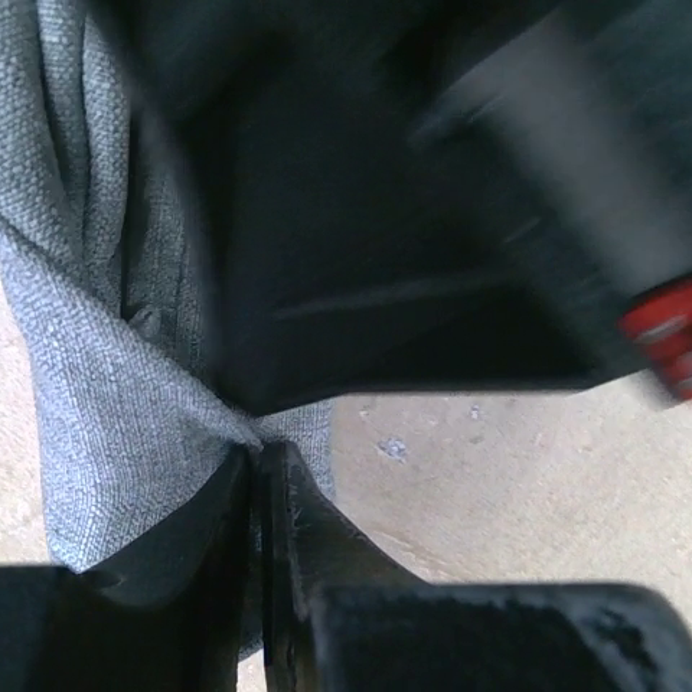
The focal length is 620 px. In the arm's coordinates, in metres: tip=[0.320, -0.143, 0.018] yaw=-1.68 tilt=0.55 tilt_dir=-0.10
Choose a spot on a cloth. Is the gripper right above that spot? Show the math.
Cloth: pixel (74, 198)
Spot straight below the gripper: (267, 438)
Gap right in the image ≈ -0.037 m
Gap up in the image ≈ 0.060 m
Image right, in the arm's axes = (cos(yaw), sin(yaw)) = (cos(-1.68), sin(-1.68)) = (-0.109, -0.994)
Image up, in the arm's axes = (-sin(yaw), cos(yaw)) = (0.994, -0.109)
Move = gap right × image right + gap up × image up = -0.037 × (-0.109, -0.994) + 0.060 × (0.994, -0.109) = (0.064, 0.030) m
Target = tip + move = (0.320, -0.143) + (0.064, 0.030) = (0.384, -0.113) m
Length of the move = √(0.064² + 0.030²) = 0.071 m
Lined up (within 0.02 m)? 0.071 ≥ 0.02, so no
